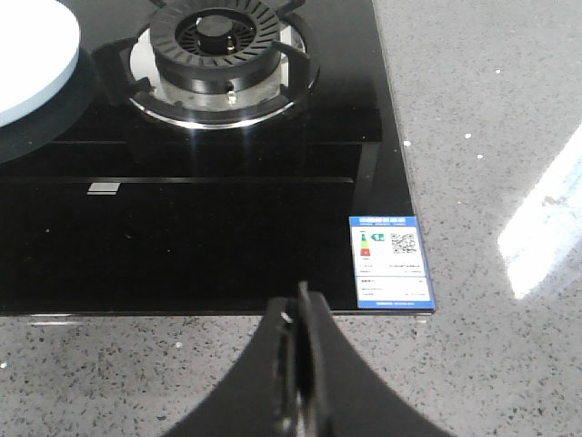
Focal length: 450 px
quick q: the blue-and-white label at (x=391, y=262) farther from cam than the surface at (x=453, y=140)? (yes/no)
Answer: no
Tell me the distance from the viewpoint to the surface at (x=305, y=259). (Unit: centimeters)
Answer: approximately 28.8 cm
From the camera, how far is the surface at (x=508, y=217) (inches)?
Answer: approximately 12.6 in
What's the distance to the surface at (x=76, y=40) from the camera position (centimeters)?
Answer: approximately 38.3 cm
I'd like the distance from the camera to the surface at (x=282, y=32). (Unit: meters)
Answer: approximately 0.407 m
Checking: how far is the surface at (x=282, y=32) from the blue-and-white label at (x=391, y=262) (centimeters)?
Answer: approximately 23.9 cm
